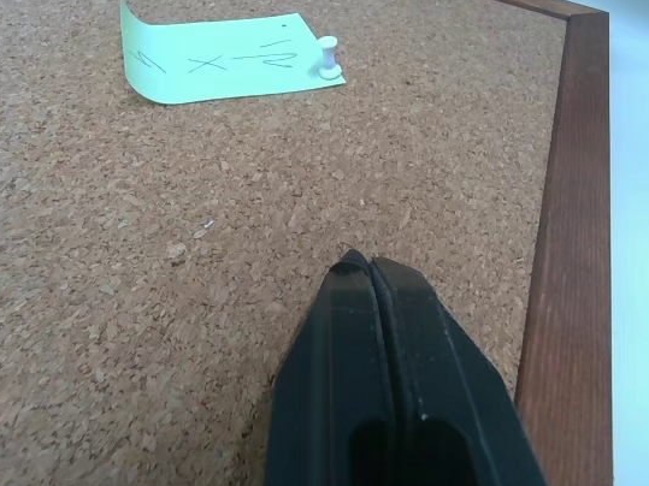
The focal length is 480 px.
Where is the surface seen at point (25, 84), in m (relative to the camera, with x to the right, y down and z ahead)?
(-0.088, -0.047, 0.139)

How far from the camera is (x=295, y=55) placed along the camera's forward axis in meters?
0.166

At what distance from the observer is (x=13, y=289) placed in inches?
3.80

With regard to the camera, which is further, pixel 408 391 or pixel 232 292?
pixel 232 292

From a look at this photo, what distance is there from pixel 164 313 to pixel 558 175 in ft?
0.379

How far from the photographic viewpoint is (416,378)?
64 mm

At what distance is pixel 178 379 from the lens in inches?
3.50

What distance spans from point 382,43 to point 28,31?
0.406 feet

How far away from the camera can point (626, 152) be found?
0.159 metres

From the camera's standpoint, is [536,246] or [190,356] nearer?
[190,356]

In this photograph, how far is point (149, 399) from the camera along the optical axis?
0.086m

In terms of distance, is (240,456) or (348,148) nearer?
(240,456)

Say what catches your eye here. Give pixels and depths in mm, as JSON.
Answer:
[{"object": "green note", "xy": [216, 54], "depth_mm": 161}, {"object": "white pushpin", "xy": [330, 59], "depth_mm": 154}]

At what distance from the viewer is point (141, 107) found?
0.453 ft

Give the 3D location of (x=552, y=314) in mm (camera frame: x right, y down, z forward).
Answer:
(51, 16, 106)

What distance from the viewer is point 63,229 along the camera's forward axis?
0.107m

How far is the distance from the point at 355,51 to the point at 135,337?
0.427ft

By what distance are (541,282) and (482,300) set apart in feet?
0.055
